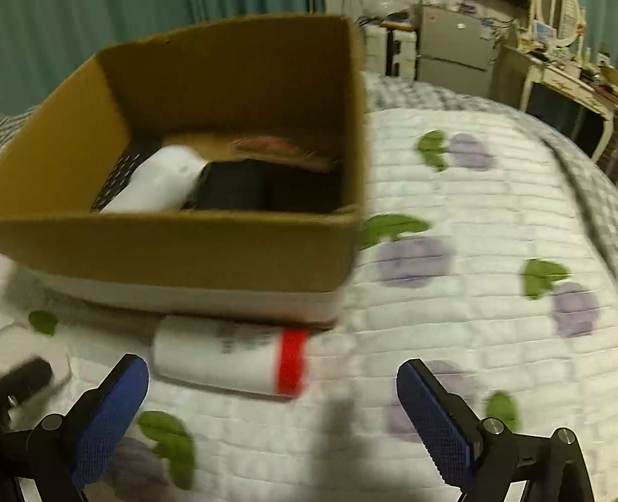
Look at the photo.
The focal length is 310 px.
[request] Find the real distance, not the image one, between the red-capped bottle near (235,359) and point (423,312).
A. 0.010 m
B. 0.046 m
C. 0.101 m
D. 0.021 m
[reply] C. 0.101 m
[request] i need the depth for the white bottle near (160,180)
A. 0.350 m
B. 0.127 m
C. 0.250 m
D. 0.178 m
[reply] D. 0.178 m
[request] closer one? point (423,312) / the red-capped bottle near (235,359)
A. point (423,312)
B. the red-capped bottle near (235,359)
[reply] B. the red-capped bottle near (235,359)
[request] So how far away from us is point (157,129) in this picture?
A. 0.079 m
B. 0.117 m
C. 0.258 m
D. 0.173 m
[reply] C. 0.258 m
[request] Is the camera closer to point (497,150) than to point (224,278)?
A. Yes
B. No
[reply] B. No
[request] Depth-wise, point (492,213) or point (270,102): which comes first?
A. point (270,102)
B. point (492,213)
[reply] B. point (492,213)
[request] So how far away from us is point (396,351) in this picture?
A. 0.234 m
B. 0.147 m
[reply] B. 0.147 m
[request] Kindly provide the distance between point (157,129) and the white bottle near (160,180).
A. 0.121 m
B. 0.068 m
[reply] A. 0.121 m
